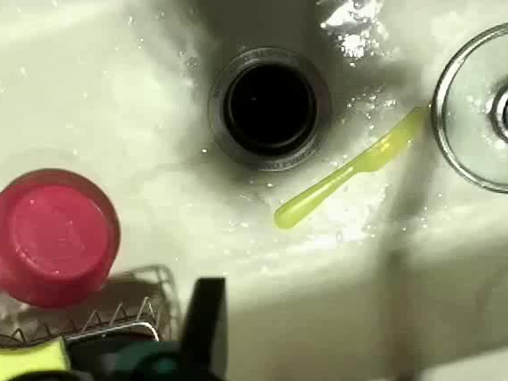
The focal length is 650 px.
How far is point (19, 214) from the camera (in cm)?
60.4
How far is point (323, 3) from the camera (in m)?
0.585
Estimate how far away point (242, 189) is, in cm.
62.6
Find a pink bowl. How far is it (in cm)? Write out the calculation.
Location: (50, 239)
Edges: (22, 302), (74, 173)
Apparent size = √((74 - 22)² + (302 - 173)²) = 139 px
Actual size ≈ 13.0 cm
Depth = focal length × actual size / apparent size = 650 × 13.0 / 139 = 60.8 cm
